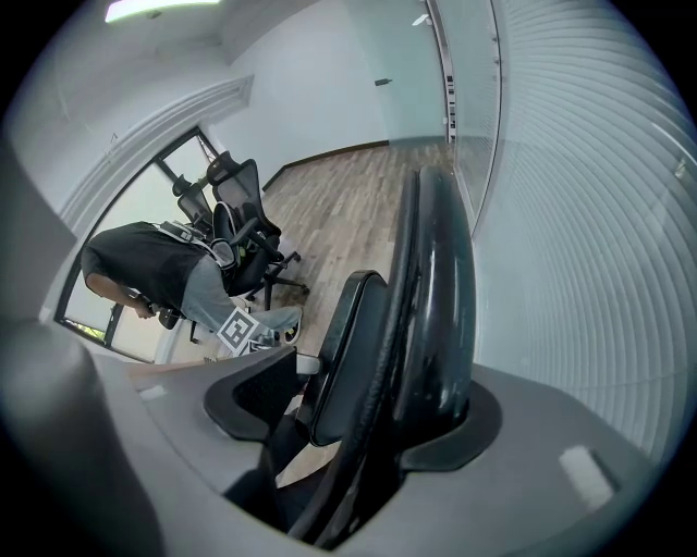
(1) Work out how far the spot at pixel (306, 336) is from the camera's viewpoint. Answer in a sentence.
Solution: The camera is 1031 mm from the spot at pixel (306, 336).
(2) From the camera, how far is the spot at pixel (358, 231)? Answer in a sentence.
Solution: It's roughly 1380 mm from the lens.
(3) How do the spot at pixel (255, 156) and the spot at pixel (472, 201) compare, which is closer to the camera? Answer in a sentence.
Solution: The spot at pixel (472, 201) is closer.
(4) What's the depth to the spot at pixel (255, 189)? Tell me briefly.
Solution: Around 880 mm.
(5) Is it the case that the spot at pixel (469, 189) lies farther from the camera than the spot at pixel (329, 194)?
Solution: no
